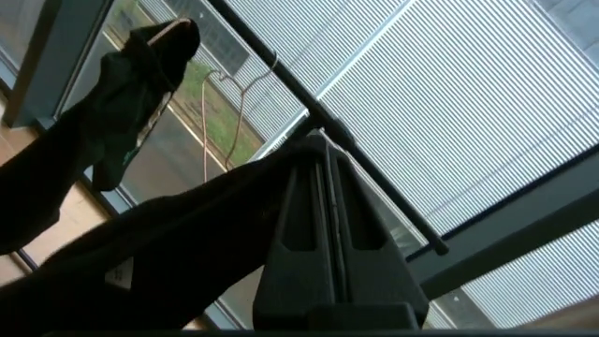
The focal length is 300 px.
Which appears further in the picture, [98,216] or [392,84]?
[98,216]

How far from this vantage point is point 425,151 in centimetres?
97.4

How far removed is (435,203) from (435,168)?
121 millimetres

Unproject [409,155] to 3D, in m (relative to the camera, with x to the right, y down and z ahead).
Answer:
(0.370, -0.048, 0.999)

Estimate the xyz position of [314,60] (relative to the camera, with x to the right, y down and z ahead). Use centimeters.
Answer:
(5.7, -38.7, 106.3)

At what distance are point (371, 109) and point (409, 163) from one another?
8.63 inches

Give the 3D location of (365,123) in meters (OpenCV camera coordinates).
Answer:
(0.232, -0.162, 1.036)

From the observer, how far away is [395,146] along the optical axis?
1012mm

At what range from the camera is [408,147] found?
3.262ft

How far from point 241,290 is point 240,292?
0.056ft

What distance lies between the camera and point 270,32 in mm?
1105

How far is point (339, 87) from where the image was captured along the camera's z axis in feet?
3.43

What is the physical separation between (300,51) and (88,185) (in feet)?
3.83

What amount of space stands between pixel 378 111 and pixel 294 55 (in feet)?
1.20

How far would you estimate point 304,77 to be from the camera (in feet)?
3.53

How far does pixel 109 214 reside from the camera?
4.647 feet

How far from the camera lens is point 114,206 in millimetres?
1428

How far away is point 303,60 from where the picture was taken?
3.533 ft

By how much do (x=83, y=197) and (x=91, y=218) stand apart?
120 millimetres
